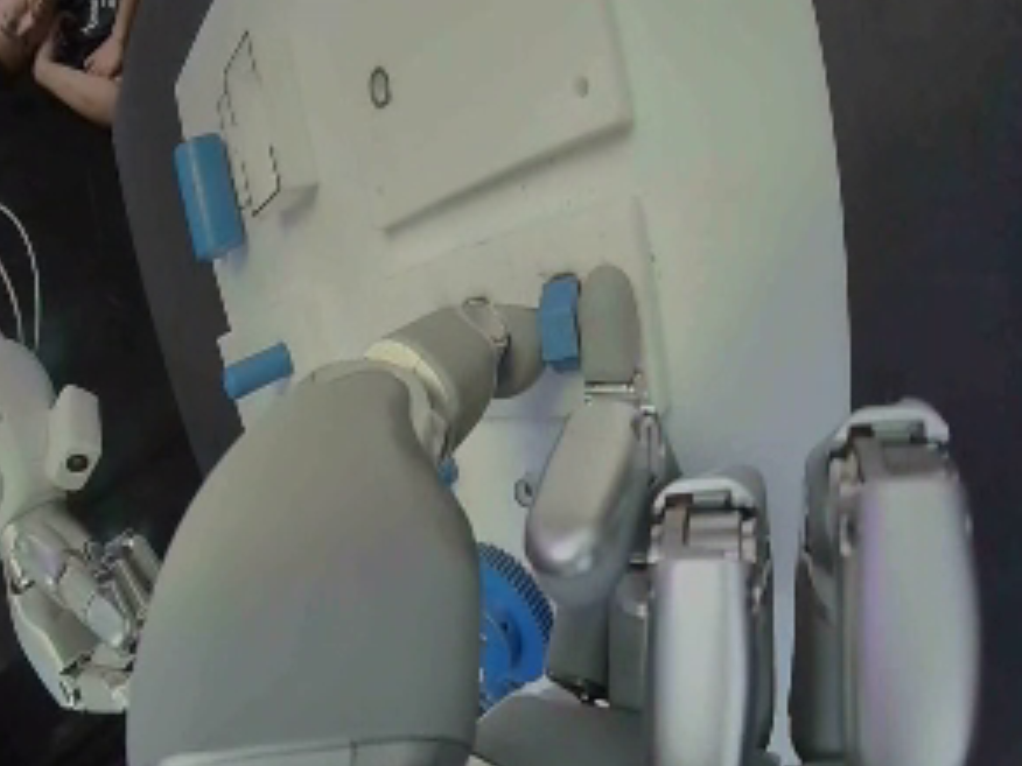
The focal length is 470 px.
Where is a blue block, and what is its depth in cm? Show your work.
Pixel: (204, 162)
Edge pixels: (196, 139), (220, 252)
Size in pixels = √((220 - 196)² + (252 - 139)²) = 116 px
Physical size ≈ 6.1 cm
Distance from the camera = focal length · physical size / size in pixels = 470 · 6.1 / 116 = 24.7 cm
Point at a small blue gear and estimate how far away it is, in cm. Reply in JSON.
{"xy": [519, 617], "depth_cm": 19.2}
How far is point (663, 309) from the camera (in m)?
0.129
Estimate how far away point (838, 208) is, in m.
0.095
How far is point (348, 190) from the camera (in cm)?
18.9
